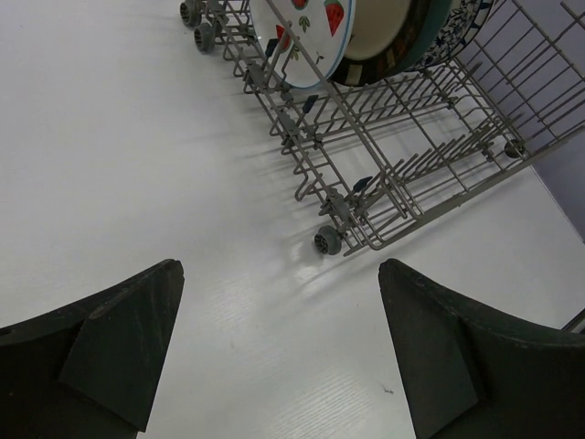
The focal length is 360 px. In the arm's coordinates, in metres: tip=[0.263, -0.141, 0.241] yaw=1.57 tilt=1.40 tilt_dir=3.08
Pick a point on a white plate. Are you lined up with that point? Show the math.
White plate: pixel (322, 23)
Where the gripper would land if lowered straight down: (203, 349)
Gap right in the image ≈ 0.067 m
Gap up in the image ≈ 0.317 m
Image right, in the arm's axes = (cos(yaw), sin(yaw)) = (cos(1.57), sin(1.57)) = (0.001, 1.000)
Image up, in the arm's axes = (-sin(yaw), cos(yaw)) = (-1.000, 0.001)
Move = gap right × image right + gap up × image up = 0.067 × (0.001, 1.000) + 0.317 × (-1.000, 0.001) = (-0.317, 0.067) m
Goal = tip + move = (0.263, -0.141) + (-0.317, 0.067) = (-0.054, -0.074) m
Distance to move = √((-0.317)² + 0.067²) = 0.324 m
Lined up (within 0.02 m)? 0.324 ≥ 0.02, so no
